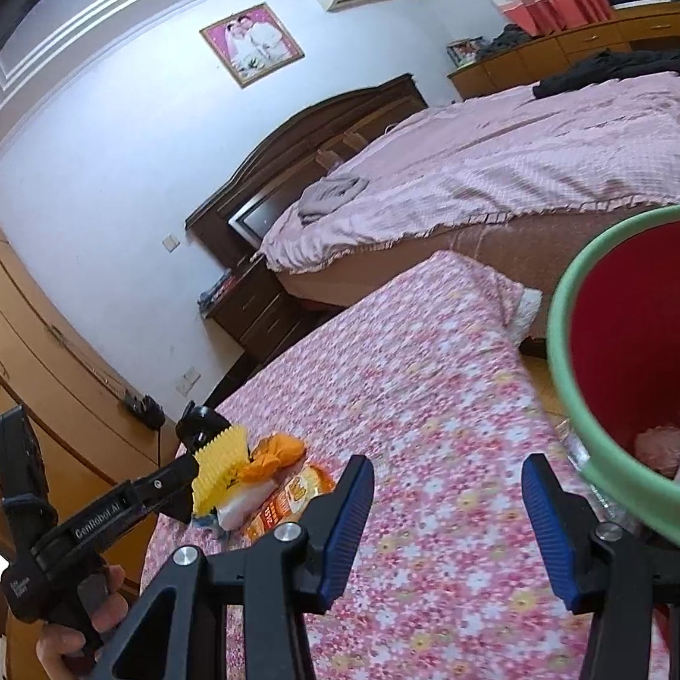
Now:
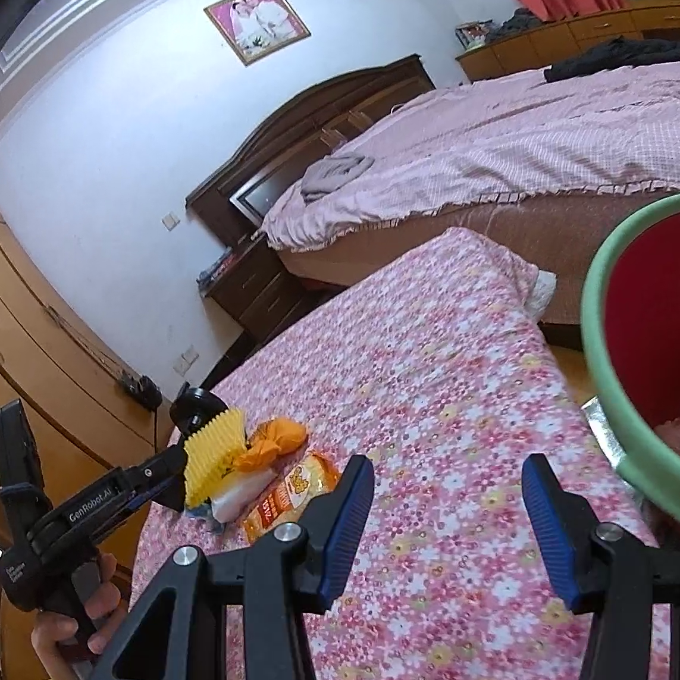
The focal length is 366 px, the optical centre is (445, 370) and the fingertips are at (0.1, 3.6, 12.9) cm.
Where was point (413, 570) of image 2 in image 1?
[398, 566]
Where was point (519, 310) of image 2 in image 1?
[496, 329]
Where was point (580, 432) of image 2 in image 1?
[545, 440]
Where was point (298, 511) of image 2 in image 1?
[297, 514]
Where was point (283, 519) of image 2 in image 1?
[283, 521]
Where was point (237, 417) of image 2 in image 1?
[240, 433]
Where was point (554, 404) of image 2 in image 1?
[522, 415]
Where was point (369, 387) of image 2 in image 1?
[360, 404]
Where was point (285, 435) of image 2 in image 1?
[285, 449]
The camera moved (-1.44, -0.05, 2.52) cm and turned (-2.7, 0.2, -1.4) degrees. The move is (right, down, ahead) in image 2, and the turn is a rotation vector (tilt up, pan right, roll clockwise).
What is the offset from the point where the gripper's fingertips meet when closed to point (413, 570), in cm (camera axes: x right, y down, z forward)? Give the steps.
Same point in image 1: (398, 566)
Lens distortion: noticeable, but triangulation still works here
Corrected for the turn = (398, 566) rotated by (2.7, -0.2, 1.4) degrees = (393, 543)
Shift in y = 543 - 570 = -27 px
Pixels from centre = 543 - 370 = 173 px
Depth = (focal length * move down - pixels from centre * move ahead) / shift = (366 * (-0.05) - 173 * 2.52) / (-27) = (-18.3 - 435.96) / (-27) = -454.26 / (-27) = 16.8 cm
Right of the camera ~ -1.7 cm
Down from the camera ~ 10.3 cm
Offset = (right, down, depth) - fingertips = (-1.7, 10.3, 16.8) - (0.1, 3.6, 12.9) = (-1.8, 6.7, 3.9) cm
Would closing now pinch that exact spot? no
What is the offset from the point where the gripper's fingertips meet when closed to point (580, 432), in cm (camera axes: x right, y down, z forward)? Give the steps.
Same point in image 1: (545, 440)
Lens distortion: too large to triangulate
Depth by eye ~ 18.2 cm
Right of the camera ~ 7.1 cm
Down from the camera ~ 3.3 cm
Offset = (right, down, depth) - fingertips = (7.1, 3.3, 18.2) - (0.1, 3.6, 12.9) = (7.0, -0.3, 5.3) cm
Would closing now pinch that exact spot? no
